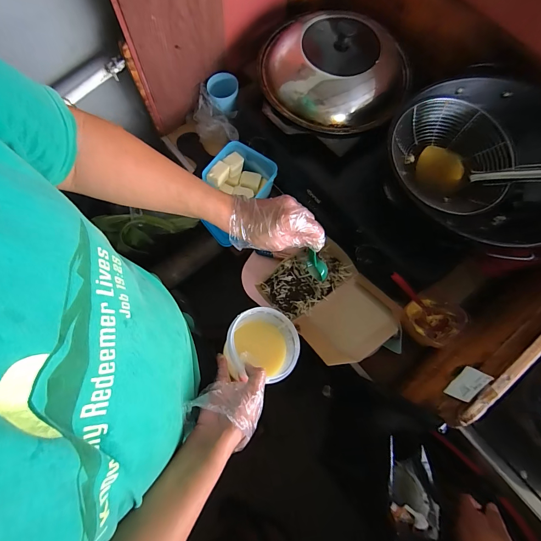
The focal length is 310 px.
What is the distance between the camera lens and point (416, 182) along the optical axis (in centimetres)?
61.9

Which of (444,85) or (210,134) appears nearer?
(444,85)

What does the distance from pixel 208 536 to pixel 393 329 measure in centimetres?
124.7

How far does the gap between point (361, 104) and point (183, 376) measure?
0.623 meters

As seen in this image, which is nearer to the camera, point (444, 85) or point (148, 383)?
point (148, 383)

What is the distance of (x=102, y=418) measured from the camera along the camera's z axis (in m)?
0.260

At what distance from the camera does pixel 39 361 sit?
207 millimetres

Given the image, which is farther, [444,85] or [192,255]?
[192,255]

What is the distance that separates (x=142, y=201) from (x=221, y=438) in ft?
1.063

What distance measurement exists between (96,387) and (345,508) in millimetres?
1295

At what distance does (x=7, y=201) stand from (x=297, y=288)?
522 millimetres

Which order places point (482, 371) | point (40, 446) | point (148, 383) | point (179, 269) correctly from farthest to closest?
point (179, 269), point (482, 371), point (148, 383), point (40, 446)

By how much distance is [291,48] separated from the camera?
26.34 inches

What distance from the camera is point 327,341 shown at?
1.985 feet

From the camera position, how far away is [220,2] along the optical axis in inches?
23.14

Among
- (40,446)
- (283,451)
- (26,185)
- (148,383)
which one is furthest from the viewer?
(283,451)

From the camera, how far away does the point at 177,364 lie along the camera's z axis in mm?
378

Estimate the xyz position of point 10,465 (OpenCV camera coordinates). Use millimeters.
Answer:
(-139, 103, 163)

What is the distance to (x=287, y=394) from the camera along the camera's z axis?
148.0 centimetres

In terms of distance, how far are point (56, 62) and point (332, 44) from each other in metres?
0.576

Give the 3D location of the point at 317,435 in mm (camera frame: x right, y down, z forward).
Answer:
(194, 691, 1368)

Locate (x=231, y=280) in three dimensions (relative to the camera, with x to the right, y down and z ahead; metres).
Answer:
(-0.168, 0.039, 1.286)

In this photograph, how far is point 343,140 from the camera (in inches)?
25.29
